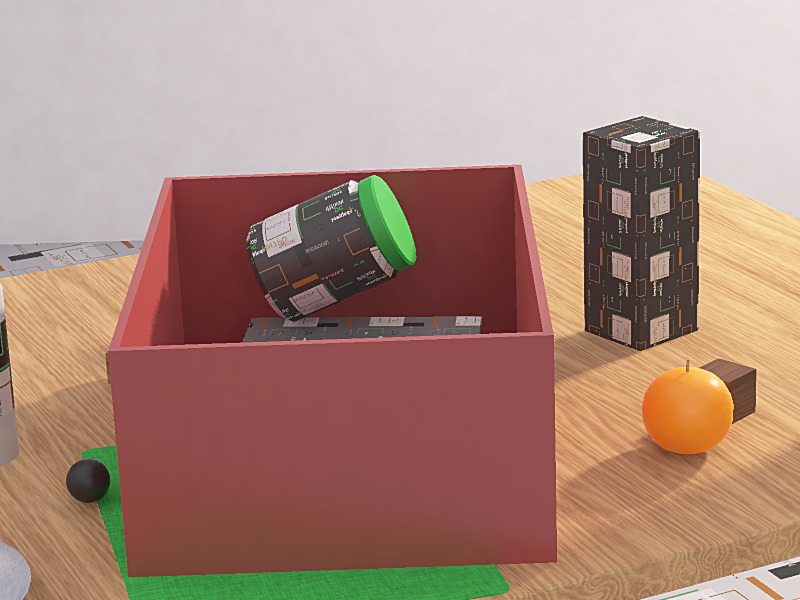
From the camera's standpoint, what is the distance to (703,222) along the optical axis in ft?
7.39

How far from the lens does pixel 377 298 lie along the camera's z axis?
75.12 inches

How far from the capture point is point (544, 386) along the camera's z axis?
151.2 centimetres

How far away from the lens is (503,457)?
1.53 meters

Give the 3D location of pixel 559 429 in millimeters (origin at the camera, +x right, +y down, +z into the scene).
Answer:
(127, 103, 1777)

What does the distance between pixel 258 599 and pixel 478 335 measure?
0.23 meters

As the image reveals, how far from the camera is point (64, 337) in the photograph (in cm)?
201.3

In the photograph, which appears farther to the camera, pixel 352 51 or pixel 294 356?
pixel 352 51

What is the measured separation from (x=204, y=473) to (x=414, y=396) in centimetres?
15.5

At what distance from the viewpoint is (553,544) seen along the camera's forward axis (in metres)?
1.55

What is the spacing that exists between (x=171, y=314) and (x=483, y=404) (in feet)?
1.32

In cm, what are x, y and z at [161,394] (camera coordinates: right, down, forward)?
(-16.2, 6.4, 151.3)

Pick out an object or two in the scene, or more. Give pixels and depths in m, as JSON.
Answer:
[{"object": "box", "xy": [641, 231], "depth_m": 1.890}]

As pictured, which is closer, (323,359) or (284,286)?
(323,359)

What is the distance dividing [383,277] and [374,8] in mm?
2573

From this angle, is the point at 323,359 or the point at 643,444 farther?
the point at 643,444

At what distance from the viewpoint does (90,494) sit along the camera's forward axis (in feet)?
5.46

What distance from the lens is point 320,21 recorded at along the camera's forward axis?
4.31 meters
